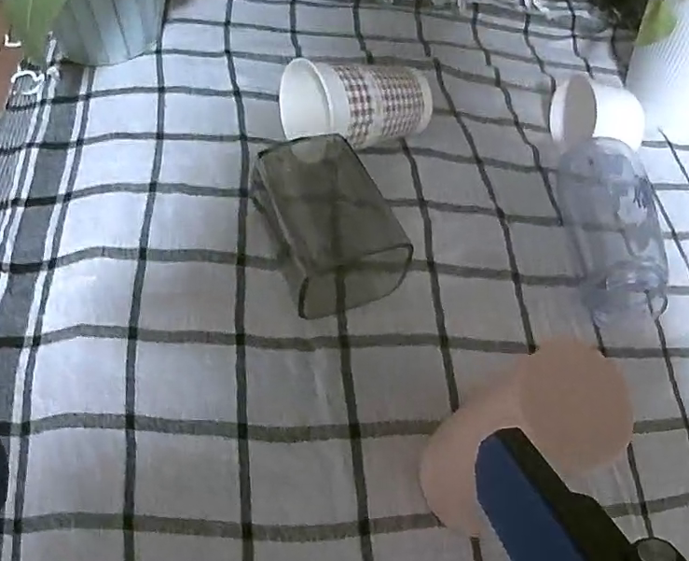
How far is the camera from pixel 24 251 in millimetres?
321

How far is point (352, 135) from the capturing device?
1.214 feet

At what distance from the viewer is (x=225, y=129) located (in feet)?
1.32

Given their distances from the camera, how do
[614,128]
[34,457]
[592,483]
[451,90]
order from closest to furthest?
[34,457]
[592,483]
[614,128]
[451,90]

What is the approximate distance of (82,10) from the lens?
37.1 cm

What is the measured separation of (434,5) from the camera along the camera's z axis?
1.774 ft

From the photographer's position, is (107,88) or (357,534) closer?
(357,534)

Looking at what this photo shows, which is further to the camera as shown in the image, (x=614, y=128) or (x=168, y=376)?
(x=614, y=128)

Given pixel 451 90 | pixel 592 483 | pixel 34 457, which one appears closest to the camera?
pixel 34 457

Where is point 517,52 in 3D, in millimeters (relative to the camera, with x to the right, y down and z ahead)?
(180, -222, 525)

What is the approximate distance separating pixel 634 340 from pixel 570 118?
190 mm

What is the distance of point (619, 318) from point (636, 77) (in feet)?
0.97

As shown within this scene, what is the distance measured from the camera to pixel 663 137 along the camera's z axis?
1.640ft

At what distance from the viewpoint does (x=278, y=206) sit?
30.9 cm

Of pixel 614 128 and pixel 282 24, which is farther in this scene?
pixel 282 24

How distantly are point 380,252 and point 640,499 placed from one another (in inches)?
8.75

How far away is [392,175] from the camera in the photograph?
0.40 metres

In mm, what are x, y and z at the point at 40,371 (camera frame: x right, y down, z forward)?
(-166, 51, 283)

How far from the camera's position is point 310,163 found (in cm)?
32.7

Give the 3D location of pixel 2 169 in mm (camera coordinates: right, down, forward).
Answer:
(-241, -80, 352)

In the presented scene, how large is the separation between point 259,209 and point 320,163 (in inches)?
2.37

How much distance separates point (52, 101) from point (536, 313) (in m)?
0.39

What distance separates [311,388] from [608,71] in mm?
476
